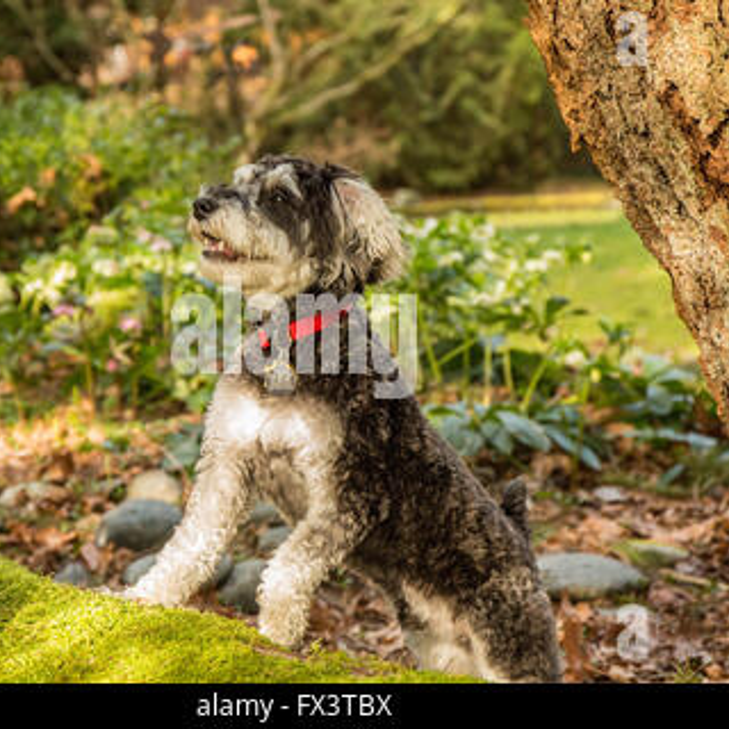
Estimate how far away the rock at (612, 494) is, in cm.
630.1
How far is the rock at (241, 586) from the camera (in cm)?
488.1
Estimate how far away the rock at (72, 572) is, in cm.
493.0
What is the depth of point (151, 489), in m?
5.926
